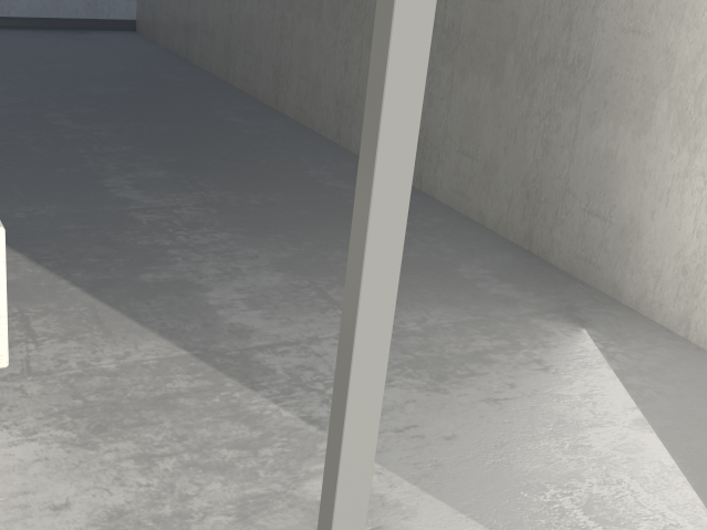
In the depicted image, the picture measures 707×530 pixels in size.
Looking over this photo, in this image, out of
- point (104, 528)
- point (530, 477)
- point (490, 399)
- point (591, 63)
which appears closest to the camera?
point (104, 528)

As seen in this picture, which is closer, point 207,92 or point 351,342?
point 351,342

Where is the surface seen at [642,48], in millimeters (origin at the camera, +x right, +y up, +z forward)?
(1162, 875, 4076)

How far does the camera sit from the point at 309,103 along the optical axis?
6751mm

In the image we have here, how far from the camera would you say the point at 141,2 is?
9928mm

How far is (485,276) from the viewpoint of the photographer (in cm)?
441

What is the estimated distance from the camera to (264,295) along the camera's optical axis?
12.9 feet

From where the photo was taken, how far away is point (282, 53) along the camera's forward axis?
7.06 meters

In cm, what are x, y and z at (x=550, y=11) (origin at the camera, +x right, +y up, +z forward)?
(89, 115, 454)

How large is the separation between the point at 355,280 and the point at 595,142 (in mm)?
3452

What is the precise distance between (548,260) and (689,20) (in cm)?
128

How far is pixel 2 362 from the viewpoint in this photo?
2.81 m

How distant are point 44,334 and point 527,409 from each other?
1.68m

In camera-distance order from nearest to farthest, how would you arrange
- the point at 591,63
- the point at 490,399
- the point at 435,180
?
the point at 490,399 < the point at 591,63 < the point at 435,180

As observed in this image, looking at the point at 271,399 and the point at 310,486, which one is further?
the point at 271,399

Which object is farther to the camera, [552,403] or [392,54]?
[552,403]

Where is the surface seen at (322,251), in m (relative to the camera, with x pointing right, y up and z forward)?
(-0.14, 0.06, 4.49)

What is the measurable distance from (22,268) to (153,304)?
629mm

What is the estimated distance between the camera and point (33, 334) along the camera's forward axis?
3377mm

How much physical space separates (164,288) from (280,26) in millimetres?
3652

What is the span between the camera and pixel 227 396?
3126 mm

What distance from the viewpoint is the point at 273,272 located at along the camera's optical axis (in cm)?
418

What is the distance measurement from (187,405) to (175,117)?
3.97 m
